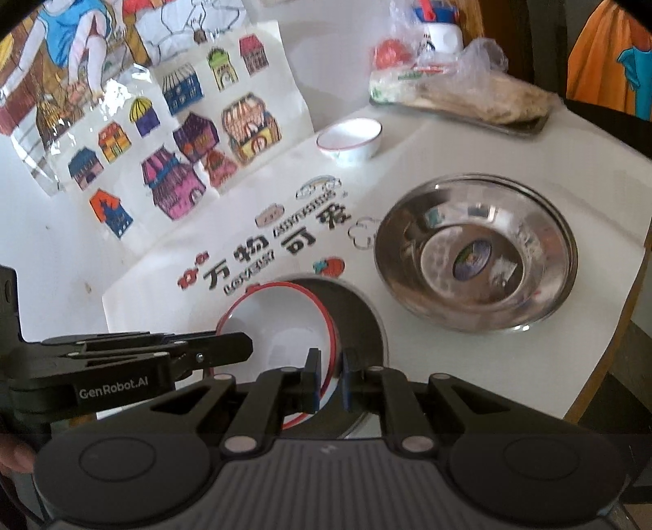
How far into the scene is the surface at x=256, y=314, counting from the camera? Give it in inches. Somewhere near 7.1 inches.
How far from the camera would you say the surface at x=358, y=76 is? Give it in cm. 45.3 centimeters, roughly.
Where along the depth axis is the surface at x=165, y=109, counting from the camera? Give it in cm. The depth is 31.4 centimeters.
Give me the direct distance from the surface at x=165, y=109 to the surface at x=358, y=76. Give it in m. It's about 0.337 meters.
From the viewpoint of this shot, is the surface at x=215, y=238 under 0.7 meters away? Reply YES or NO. YES.
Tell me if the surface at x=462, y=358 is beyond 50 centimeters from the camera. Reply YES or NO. NO.
